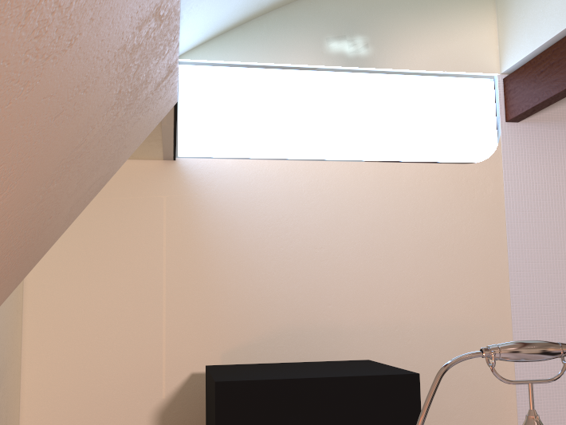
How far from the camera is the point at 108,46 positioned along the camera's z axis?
978mm

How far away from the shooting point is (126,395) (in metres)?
3.88

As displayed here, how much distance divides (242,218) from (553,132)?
209cm

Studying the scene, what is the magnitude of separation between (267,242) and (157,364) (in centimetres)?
92

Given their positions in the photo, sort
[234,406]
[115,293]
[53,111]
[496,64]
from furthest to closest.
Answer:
[496,64] > [115,293] > [234,406] > [53,111]

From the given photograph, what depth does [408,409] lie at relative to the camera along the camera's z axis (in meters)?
2.98

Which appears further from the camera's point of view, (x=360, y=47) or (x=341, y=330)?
(x=360, y=47)

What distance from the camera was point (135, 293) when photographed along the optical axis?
395 centimetres

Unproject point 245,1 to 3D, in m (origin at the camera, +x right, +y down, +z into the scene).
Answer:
(-0.21, -1.17, 3.99)

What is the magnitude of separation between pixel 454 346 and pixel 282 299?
1.08 m

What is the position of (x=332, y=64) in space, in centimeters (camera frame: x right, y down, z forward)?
(31, -91, 436)

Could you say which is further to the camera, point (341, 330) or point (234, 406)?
point (341, 330)

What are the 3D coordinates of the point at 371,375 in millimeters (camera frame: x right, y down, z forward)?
(375, 693, 2980)

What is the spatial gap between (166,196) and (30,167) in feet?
9.93

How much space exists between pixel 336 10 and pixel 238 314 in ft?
6.49

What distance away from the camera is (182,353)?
12.9 ft

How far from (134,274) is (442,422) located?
199cm

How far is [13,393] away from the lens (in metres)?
3.63

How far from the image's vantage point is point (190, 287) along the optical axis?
3999mm

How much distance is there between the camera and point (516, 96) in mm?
4319

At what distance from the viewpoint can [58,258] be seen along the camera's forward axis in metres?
3.91

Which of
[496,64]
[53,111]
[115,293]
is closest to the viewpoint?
[53,111]

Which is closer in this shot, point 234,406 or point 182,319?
point 234,406
